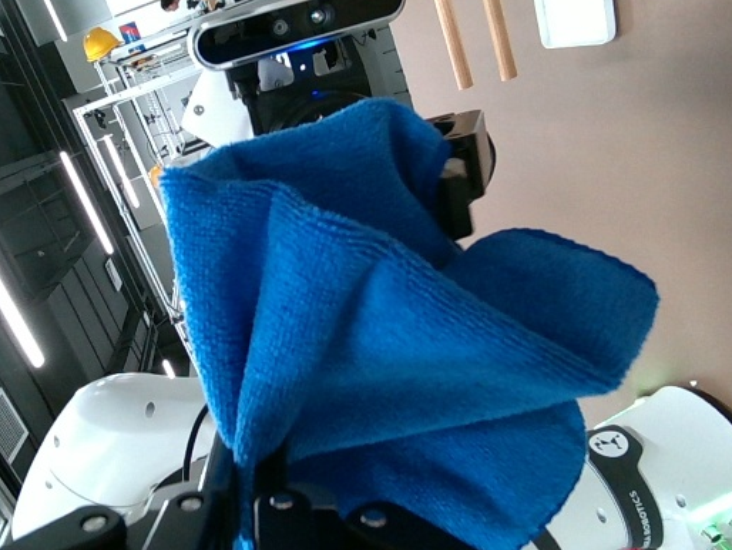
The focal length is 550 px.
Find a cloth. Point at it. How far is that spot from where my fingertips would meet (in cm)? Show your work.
Where the fingertips would meet: pixel (250, 458), depth ≈ 16.4 cm
Cloth: pixel (383, 327), depth ≈ 13.9 cm
Ahead = object depth - fingertip depth = 13.9 - 16.4 = -2.5 cm
Right of the fingertips ≈ 3.5 cm
Down from the fingertips ≈ -4.2 cm
Total distance = √(ahead² + right² + down²) = √((-2.5)² + 3.5² + (-4.2)²) = 6.0 cm
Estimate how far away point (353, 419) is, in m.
0.149
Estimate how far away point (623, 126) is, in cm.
56.3
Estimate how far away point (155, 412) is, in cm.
36.4
